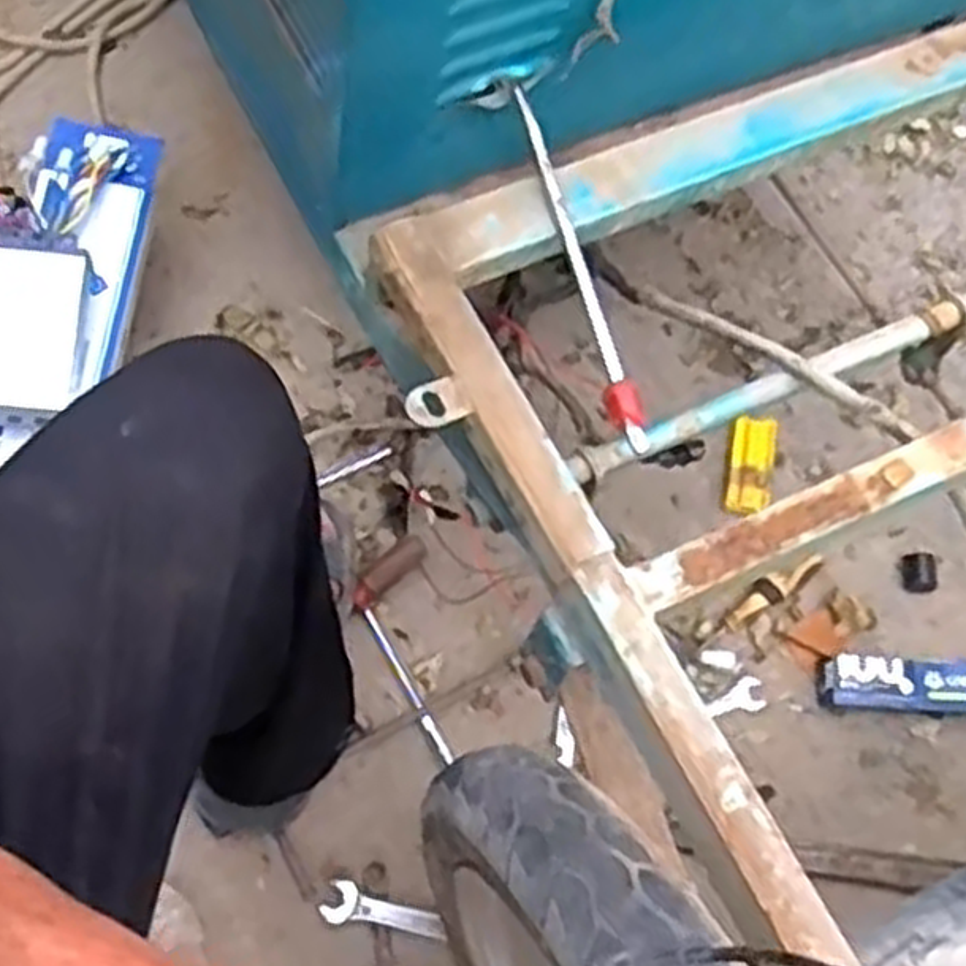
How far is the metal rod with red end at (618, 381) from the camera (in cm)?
79.1
